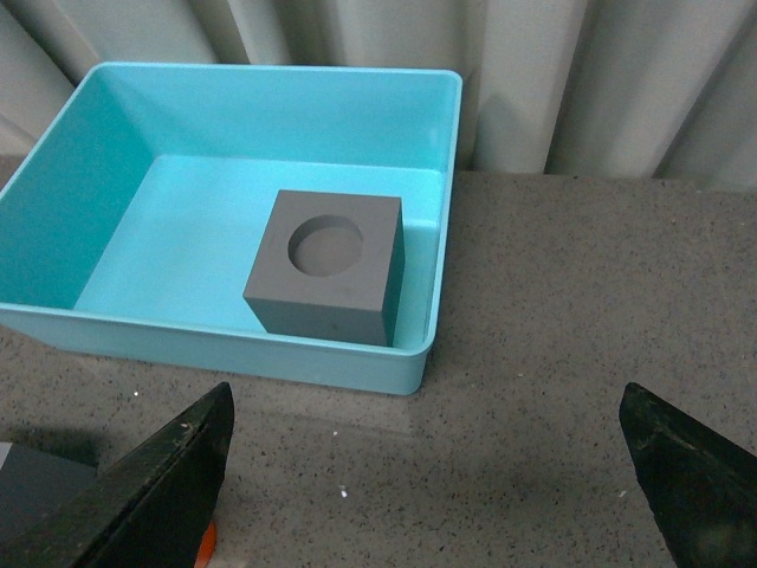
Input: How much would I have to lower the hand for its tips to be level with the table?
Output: The tips are 23.0 cm up.
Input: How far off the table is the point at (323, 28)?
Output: It's 11.4 cm up.
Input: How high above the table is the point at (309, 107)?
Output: It's 6.6 cm up.
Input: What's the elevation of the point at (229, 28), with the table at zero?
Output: Its height is 12.2 cm.
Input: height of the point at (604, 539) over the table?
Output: Its height is 0.0 cm.
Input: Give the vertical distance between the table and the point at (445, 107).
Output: It's 7.3 cm up.
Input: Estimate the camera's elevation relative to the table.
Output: It's 32.8 cm up.
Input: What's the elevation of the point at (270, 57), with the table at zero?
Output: It's 10.6 cm up.
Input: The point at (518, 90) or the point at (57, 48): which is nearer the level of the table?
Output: It's the point at (518, 90).
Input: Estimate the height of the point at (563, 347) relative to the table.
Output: Its height is 0.0 cm.
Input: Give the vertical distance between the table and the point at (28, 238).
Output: Its height is 7.0 cm.
